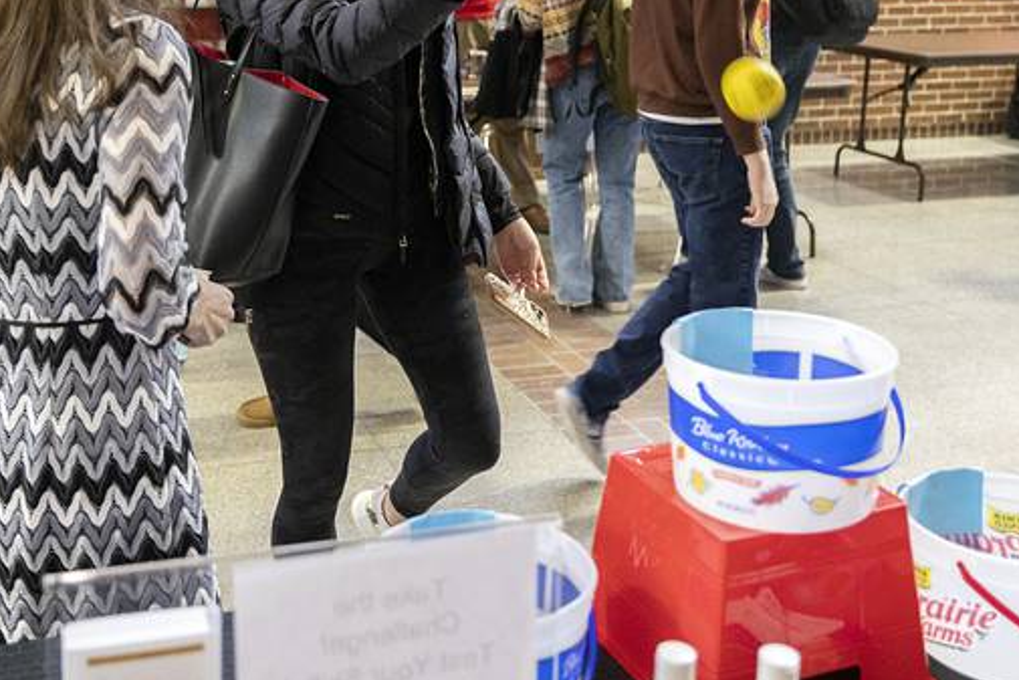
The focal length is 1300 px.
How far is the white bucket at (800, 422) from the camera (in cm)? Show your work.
Endpoints: (667, 417), (906, 417)
Real span: about 19.7 cm
Apparent span = 906 - 667 = 239 px
Depth = focal length * real span / apparent span = 1300 * 19.7 / 239 = 107.2 cm
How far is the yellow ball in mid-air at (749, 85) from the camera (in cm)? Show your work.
Endpoints: (753, 55), (753, 122)
Real span: about 8.4 cm
Apparent span = 122 - 55 = 67 px
Depth = focal length * real span / apparent span = 1300 * 8.4 / 67 = 163.0 cm
